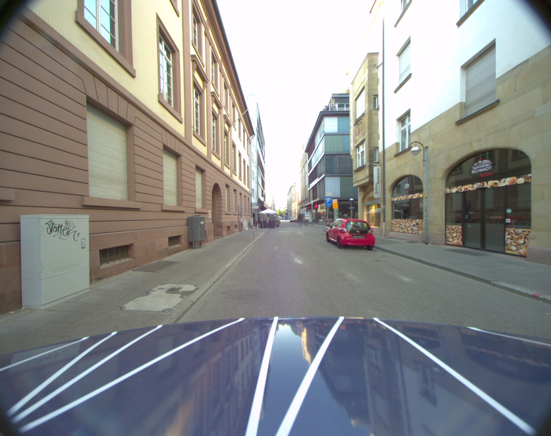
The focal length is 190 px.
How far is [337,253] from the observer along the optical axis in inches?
345

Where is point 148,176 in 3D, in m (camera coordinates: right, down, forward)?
(-4.05, -1.38, 6.11)

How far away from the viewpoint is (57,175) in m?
3.62

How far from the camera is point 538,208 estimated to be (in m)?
5.33

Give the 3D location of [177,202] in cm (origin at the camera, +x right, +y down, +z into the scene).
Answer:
(-412, -74, 805)

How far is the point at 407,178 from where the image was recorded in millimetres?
10906

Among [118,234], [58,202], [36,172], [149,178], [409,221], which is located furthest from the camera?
[409,221]

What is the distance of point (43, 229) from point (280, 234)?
1577cm

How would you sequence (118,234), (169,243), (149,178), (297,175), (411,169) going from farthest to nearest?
1. (297,175)
2. (411,169)
3. (169,243)
4. (149,178)
5. (118,234)

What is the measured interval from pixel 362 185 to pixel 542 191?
1001cm

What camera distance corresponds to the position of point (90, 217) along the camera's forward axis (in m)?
4.24

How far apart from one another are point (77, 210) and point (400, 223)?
14.1 metres

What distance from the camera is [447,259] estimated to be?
686 centimetres

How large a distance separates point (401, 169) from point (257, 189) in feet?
91.3

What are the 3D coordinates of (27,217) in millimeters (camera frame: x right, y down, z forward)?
(-4097, -51, 3181)

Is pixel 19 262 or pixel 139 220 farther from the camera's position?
pixel 139 220

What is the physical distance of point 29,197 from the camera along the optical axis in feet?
10.5

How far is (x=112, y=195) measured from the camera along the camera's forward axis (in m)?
5.05

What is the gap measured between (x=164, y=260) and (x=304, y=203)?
48217mm

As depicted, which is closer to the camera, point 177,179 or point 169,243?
point 169,243

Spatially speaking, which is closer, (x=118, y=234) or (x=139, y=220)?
(x=118, y=234)

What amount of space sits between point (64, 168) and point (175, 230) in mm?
4228

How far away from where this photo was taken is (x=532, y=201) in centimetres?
541
